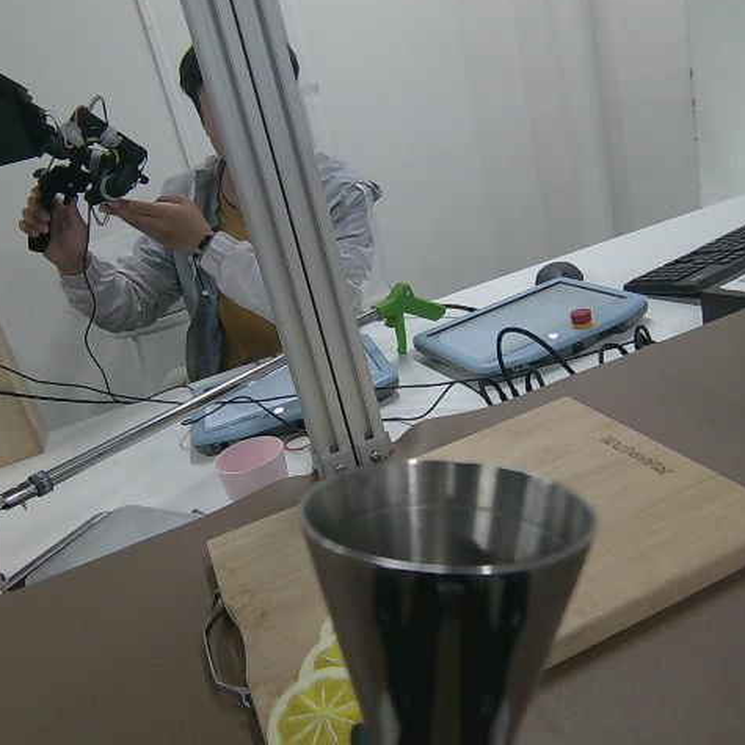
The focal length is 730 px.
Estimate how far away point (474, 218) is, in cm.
276.0
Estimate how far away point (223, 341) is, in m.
1.510
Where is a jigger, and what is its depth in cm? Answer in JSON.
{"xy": [392, 540], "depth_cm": 13.6}
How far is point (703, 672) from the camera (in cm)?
36.6
